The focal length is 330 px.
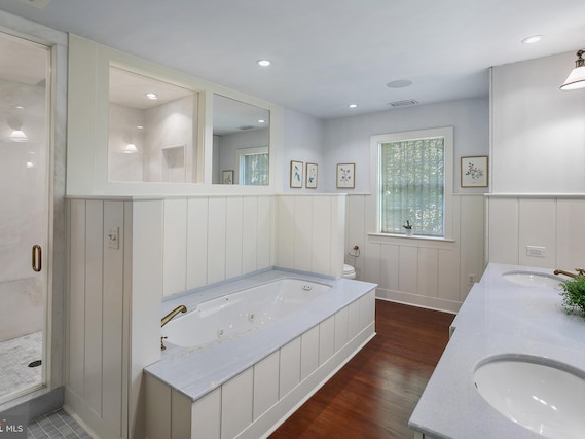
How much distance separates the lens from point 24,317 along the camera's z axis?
3.14 m

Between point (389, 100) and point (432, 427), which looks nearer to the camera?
point (432, 427)

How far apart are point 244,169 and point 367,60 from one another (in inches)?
67.9

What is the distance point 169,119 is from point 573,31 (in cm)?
321

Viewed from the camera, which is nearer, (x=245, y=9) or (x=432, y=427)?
(x=432, y=427)

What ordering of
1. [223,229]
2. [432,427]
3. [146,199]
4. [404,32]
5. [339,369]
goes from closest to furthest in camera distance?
1. [432,427]
2. [146,199]
3. [404,32]
4. [339,369]
5. [223,229]

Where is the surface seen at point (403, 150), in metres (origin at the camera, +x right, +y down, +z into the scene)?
(1.48, -0.92, 4.40)

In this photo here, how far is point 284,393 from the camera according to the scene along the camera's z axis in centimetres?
208

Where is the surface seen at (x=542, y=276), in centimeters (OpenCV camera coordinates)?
(177, 40, 234)

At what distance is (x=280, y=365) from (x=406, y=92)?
3101mm

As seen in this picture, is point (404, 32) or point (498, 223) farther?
point (498, 223)

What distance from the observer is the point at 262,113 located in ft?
13.0

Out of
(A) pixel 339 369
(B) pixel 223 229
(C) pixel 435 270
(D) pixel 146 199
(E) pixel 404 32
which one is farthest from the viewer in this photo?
(C) pixel 435 270

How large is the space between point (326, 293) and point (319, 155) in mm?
2485

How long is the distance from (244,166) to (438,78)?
2.18 meters

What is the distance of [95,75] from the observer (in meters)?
2.34

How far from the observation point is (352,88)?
11.5 ft

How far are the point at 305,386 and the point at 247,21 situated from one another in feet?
8.23

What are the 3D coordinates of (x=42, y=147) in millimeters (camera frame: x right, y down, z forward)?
(-2499, -719, 3189)

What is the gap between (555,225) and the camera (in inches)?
106

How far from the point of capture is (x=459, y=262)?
12.9 feet

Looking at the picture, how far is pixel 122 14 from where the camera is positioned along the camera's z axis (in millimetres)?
2014

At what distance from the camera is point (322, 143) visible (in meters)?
5.01
